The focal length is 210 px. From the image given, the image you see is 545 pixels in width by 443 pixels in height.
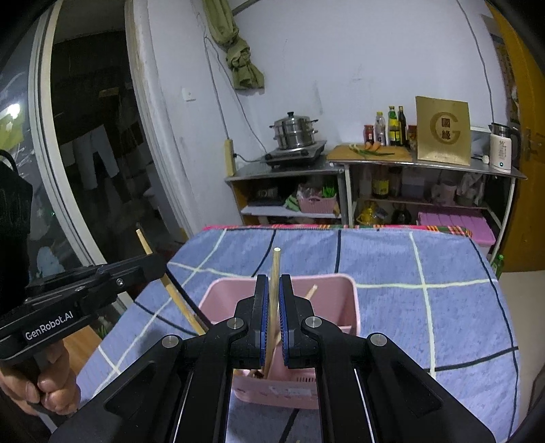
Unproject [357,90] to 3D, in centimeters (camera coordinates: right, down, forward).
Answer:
(55.8, -89.7, 105.4)

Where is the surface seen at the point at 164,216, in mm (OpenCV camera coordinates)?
(-1049, -118, 1881)

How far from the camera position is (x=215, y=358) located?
5.8cm

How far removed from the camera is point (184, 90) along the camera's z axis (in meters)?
0.930

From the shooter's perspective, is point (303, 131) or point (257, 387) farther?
point (303, 131)

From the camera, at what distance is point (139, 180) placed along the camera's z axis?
273.9 cm

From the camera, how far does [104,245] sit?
2.277m

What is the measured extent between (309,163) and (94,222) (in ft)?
9.495

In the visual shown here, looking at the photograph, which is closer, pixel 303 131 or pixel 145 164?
pixel 303 131

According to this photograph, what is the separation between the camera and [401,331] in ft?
0.754

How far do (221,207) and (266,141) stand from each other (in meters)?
0.666

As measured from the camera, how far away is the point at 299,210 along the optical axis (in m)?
1.242

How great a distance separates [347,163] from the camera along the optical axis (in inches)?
36.88

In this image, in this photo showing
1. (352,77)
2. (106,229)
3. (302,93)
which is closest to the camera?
(352,77)

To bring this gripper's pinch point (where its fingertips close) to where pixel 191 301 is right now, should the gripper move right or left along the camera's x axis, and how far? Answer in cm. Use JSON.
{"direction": "left", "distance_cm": 7.4}

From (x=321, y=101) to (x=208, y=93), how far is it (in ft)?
2.454

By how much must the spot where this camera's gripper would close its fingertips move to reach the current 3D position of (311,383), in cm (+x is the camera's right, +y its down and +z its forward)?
(3.1, 8.5, 0.0)

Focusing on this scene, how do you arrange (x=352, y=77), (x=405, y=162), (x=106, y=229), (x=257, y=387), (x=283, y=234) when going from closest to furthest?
(x=257, y=387) < (x=283, y=234) < (x=405, y=162) < (x=352, y=77) < (x=106, y=229)

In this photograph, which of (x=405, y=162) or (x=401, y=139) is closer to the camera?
(x=405, y=162)

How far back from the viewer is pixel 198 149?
1087 mm

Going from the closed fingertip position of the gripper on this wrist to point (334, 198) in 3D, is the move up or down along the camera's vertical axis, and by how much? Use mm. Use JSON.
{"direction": "up", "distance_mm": 200}

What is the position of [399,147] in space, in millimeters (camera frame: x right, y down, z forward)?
(741, -470, 985)

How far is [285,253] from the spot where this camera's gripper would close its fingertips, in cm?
32.9

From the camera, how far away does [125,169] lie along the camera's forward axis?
2560mm

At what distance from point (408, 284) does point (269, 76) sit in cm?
156.7

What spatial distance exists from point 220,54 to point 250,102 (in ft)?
1.569

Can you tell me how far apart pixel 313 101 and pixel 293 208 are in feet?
2.547
